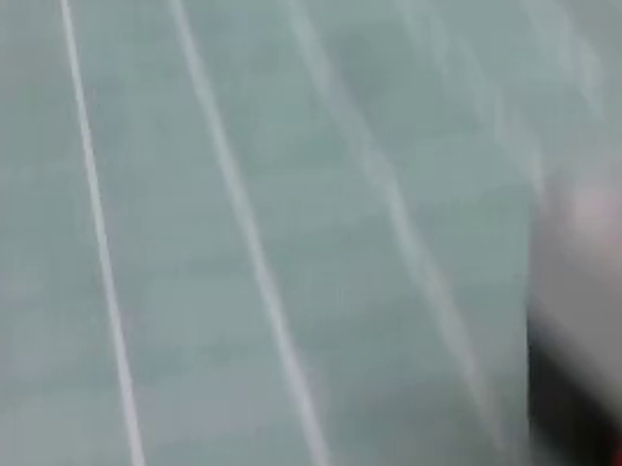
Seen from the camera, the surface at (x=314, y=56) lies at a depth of 597 mm.
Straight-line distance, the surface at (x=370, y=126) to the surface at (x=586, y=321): 224 mm.
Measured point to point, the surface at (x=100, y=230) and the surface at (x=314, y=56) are 147 mm apart.
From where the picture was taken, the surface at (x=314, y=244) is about 478 mm away.
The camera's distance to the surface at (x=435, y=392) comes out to 411 mm.
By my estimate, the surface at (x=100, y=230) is 496 mm from the camera.
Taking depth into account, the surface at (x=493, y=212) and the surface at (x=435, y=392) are 95 mm apart.
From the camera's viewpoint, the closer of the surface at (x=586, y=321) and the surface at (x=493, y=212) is the surface at (x=586, y=321).
